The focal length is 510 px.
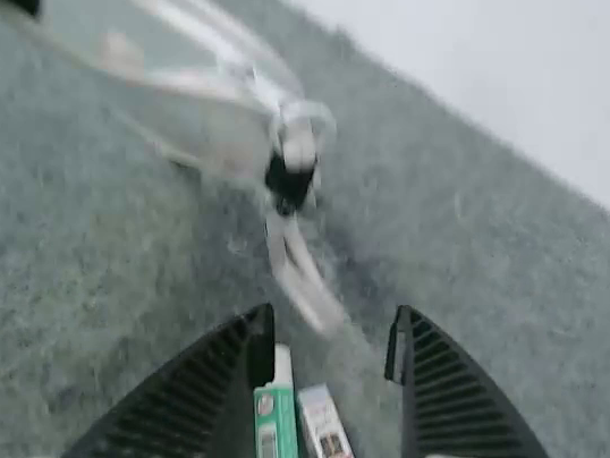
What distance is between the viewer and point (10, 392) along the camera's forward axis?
0.808 feet

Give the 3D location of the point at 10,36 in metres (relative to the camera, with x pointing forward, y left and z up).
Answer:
(0.429, 0.245, 0.160)

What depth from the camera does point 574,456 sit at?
0.27m

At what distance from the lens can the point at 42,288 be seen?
28.4 centimetres

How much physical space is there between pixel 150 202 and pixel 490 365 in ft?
0.77

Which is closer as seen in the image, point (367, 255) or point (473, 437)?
point (473, 437)

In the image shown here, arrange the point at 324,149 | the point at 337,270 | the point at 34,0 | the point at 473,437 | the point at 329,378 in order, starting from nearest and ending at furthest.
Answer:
the point at 473,437 → the point at 34,0 → the point at 329,378 → the point at 337,270 → the point at 324,149

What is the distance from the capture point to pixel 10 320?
269 mm

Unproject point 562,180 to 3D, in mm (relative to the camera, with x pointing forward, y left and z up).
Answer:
(421, -215, 40)

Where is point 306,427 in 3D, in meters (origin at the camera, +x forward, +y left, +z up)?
(0.254, -0.001, -0.097)

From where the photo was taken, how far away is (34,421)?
9.47 inches

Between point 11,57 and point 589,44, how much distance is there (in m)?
0.45

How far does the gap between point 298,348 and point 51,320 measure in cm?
13.0

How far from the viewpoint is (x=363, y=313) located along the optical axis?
12.09 inches

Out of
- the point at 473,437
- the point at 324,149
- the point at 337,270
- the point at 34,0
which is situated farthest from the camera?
the point at 324,149

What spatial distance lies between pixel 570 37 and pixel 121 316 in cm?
36.7

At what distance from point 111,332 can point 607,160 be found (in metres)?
0.37

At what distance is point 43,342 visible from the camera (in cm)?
26.4

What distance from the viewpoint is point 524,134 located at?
16.96 inches

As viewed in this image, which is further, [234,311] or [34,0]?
[234,311]

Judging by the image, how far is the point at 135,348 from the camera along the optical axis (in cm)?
27.1

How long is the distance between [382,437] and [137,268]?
16.5 cm

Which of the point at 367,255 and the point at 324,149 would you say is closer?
the point at 367,255
